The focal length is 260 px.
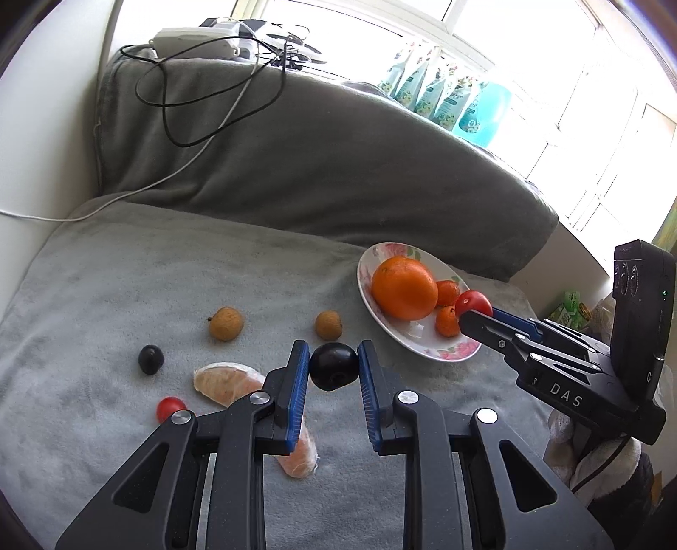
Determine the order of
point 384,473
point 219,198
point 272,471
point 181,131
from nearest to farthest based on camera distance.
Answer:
point 272,471
point 384,473
point 181,131
point 219,198

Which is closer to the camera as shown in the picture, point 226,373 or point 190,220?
point 226,373

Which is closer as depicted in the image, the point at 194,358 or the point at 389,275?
the point at 194,358

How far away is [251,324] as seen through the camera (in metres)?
0.221

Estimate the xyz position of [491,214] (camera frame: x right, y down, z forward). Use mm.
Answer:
(257, -104, 380)

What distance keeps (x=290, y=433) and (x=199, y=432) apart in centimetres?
2.8

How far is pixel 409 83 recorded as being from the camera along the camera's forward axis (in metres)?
0.538

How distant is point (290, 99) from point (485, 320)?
28.8 cm

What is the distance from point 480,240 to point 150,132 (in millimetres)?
535

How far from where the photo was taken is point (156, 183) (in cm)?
27.4

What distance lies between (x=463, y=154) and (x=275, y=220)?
0.282m

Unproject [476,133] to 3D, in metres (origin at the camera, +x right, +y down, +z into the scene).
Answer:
(0.377, -0.387, 0.566)

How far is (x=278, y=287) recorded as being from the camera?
0.854 feet

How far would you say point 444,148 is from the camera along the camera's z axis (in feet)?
0.994

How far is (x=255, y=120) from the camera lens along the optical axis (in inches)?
10.06

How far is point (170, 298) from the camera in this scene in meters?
0.203

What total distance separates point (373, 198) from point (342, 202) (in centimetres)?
4.3

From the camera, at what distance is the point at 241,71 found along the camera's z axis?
0.212m

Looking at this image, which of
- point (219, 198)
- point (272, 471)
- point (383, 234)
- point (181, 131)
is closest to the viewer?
point (272, 471)

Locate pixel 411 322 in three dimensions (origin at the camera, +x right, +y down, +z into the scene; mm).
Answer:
(84, 53, 288)

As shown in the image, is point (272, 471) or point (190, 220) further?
point (190, 220)

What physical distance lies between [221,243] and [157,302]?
101 millimetres

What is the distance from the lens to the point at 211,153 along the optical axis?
0.275 m
